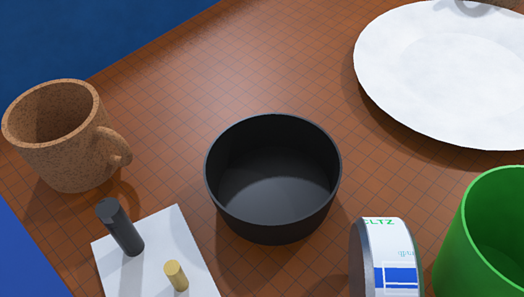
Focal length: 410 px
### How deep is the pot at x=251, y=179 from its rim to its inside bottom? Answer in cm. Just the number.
4.2

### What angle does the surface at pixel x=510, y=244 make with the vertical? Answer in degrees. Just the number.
5

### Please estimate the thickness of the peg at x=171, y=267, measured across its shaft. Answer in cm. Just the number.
1.2

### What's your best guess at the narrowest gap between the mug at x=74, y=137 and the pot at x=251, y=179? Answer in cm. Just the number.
7.2

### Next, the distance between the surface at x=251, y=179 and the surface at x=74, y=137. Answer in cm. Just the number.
15.9

